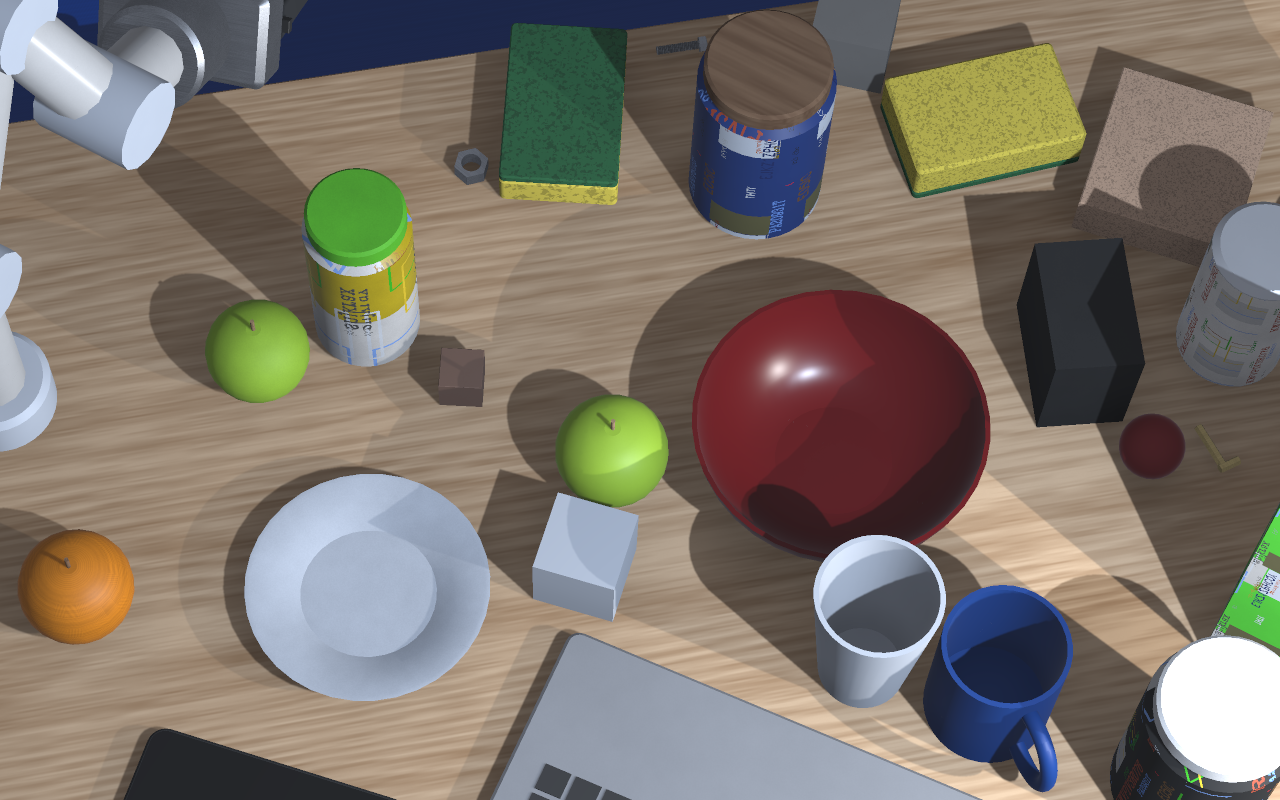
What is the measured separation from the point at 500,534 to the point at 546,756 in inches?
5.80

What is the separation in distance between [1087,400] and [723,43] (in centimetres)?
30.7

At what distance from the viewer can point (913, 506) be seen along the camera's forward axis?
1817 mm

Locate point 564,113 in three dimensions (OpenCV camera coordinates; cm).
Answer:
(-4.8, -18.1, 191.1)

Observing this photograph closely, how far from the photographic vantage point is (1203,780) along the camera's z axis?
163.2cm

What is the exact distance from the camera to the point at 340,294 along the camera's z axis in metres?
1.774

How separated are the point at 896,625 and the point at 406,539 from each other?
29.5 centimetres

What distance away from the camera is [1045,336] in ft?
5.936

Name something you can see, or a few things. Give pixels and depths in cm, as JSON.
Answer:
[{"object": "mug", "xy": [1003, 667], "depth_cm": 178.3}, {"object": "sponge", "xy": [563, 114], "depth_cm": 191.1}]

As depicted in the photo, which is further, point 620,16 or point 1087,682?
point 620,16

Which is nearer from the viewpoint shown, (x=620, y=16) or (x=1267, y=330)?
(x=1267, y=330)

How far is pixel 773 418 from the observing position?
6.063ft

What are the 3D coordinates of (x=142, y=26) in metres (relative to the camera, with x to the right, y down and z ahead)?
(-0.279, -0.209, 1.699)

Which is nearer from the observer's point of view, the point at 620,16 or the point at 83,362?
the point at 83,362

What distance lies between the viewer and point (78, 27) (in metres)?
2.106

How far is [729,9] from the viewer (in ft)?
7.376

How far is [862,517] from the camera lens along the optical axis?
182.1 centimetres

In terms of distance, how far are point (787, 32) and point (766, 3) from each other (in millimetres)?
453
